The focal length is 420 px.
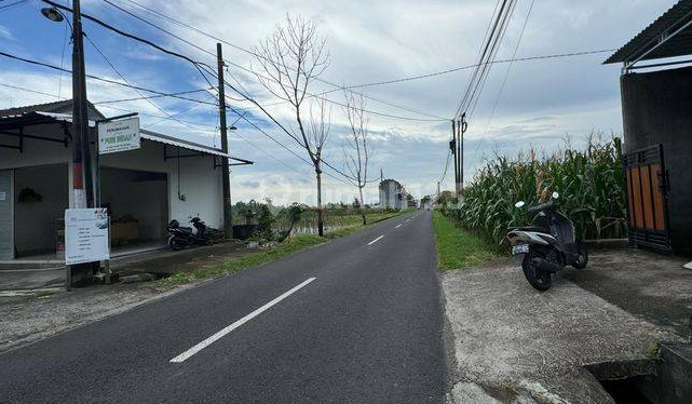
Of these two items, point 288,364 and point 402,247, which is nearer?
point 288,364

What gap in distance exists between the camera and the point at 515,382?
3.45 m

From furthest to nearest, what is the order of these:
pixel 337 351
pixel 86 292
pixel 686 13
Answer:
1. pixel 86 292
2. pixel 686 13
3. pixel 337 351

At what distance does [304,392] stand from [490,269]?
5678 mm

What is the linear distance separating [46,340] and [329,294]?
12.9 feet

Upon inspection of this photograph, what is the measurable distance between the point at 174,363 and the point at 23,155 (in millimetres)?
13584

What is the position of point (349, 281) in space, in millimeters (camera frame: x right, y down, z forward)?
(72, 1575, 8271)

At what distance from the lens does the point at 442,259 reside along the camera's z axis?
10.3m

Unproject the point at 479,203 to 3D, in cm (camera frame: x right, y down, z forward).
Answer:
(386, 5, 1181)

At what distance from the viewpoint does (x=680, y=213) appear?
7.47m

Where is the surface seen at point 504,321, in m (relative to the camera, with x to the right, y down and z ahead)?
(1.95, 1.46, 5.04)

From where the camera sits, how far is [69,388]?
387cm

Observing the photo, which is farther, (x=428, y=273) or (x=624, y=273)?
(x=428, y=273)

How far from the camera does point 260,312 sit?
20.1 feet

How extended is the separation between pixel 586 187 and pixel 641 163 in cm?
120

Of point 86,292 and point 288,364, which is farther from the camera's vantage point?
point 86,292

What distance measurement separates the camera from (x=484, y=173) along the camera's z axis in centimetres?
1274

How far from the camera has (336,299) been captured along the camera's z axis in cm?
673

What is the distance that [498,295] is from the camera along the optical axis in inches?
244

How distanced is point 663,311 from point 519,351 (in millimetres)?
1826

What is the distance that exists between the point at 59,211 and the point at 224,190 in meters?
6.80

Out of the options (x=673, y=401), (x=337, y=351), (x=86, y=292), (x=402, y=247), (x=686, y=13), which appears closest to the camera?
(x=673, y=401)

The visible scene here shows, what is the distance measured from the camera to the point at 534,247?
6.05 meters
